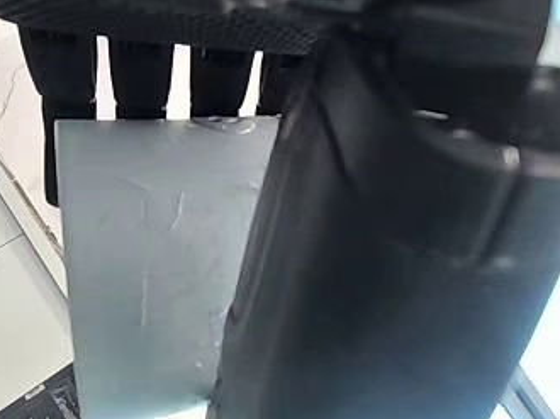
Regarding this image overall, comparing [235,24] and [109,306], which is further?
[109,306]

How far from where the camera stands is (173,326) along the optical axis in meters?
0.109

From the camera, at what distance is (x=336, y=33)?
0.177 ft

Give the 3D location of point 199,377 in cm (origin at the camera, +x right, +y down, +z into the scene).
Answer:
(-1.8, 3.6, 11.3)

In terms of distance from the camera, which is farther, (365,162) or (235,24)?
(235,24)

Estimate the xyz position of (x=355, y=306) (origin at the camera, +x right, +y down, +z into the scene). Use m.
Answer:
(0.008, 0.011, 0.059)

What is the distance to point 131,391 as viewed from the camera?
0.111 meters

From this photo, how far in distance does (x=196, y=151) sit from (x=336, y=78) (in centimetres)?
6.1

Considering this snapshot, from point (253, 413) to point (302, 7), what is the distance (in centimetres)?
5.1

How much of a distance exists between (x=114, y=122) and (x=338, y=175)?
0.067m

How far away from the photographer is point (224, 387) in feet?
0.254

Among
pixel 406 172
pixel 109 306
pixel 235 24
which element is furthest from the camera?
pixel 109 306

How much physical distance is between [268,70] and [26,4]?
0.225 feet

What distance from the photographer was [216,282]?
0.111 m

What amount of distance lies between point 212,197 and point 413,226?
0.063m

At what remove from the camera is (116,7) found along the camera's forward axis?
2.85 inches

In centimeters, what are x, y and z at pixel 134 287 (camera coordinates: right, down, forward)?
(-3.1, 1.6, 10.7)

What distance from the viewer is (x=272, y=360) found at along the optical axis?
0.065 metres

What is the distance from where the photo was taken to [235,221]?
4.42 inches

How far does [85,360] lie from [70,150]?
44 millimetres

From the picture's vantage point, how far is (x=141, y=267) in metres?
0.107

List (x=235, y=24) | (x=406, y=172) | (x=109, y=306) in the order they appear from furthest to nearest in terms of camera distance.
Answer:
1. (x=109, y=306)
2. (x=235, y=24)
3. (x=406, y=172)

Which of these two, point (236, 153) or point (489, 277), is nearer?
point (489, 277)
